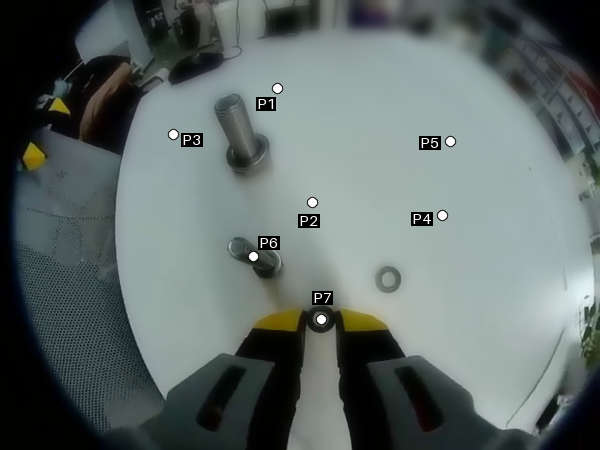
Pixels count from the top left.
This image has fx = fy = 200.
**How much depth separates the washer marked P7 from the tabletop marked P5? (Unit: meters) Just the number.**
0.059

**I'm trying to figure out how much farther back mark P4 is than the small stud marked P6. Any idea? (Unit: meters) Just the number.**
0.072

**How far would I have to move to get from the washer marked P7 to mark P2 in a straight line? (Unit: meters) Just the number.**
0.087

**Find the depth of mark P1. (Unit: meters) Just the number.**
0.202

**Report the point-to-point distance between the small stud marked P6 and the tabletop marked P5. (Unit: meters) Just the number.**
0.248

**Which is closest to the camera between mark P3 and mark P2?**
mark P2

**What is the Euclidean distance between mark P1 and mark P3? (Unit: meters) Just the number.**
0.143

